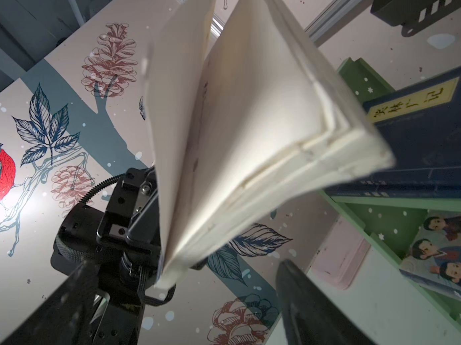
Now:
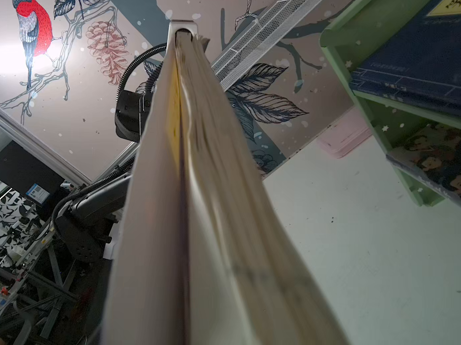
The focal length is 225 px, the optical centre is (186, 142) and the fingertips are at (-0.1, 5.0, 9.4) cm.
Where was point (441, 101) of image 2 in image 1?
[428, 186]
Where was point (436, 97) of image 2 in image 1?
[420, 182]
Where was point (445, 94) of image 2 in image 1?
[428, 177]
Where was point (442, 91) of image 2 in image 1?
[423, 175]
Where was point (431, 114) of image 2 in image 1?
[427, 201]
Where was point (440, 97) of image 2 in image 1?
[425, 181]
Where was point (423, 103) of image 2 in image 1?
[411, 192]
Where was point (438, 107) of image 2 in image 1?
[430, 193]
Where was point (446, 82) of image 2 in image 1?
[420, 166]
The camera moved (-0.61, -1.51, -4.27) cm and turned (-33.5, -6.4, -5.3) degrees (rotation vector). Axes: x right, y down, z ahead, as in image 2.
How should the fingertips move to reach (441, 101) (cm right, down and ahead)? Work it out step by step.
Same point in image 1: (428, 186)
Lens distortion: small
Corrected for the turn = (428, 186) rotated by (33.5, 6.4, 5.3) degrees = (499, 75)
Parallax in x = 499 − 441 = 58 px
Pixels from centre = 499 − 186 = 313 px
Depth = (focal length × move right − pixels from centre × move ahead) ÷ parallax = (225 × (-0.61) − 313 × (-4.27)) ÷ 58 = (-137.25 − (-1336.51)) ÷ 58 = 1199.26 ÷ 58 = 20.7 cm
Right of the camera ≈ 23.5 cm
Down from the camera ≈ -3.6 cm
From the fingertips = (right, down, depth) − fingertips = (23.5, -3.6, 20.7) − (-0.1, 5.0, 9.4) = (23.6, -8.6, 11.3) cm
Between the fingers? no
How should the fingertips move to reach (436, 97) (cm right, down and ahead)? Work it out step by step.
Same point in image 1: (420, 182)
Lens distortion: small
Corrected for the turn = (420, 182) rotated by (33.5, 6.4, 5.3) degrees = (493, 69)
Parallax in x = 493 − 436 = 57 px
Pixels from centre = 493 − 186 = 307 px
Depth = (focal length × move right − pixels from centre × move ahead) ÷ parallax = (225 × (-0.61) − 307 × (-4.27)) ÷ 57 = (-137.25 − (-1310.89)) ÷ 57 = 1173.64 ÷ 57 = 20.6 cm
Right of the camera ≈ 22.9 cm
Down from the camera ≈ -3.9 cm
From the fingertips = (right, down, depth) − fingertips = (22.9, -3.9, 20.6) − (-0.1, 5.0, 9.4) = (23.0, -8.9, 11.2) cm
Between the fingers? no
